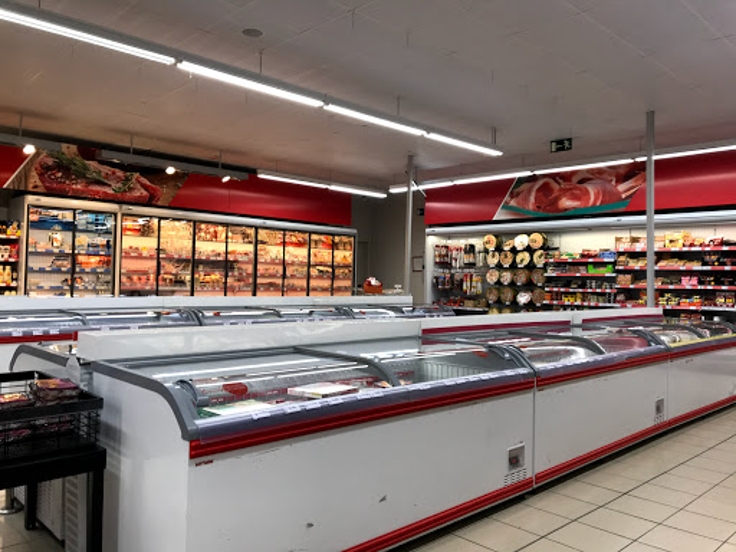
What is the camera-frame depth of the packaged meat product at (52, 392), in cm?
257.0
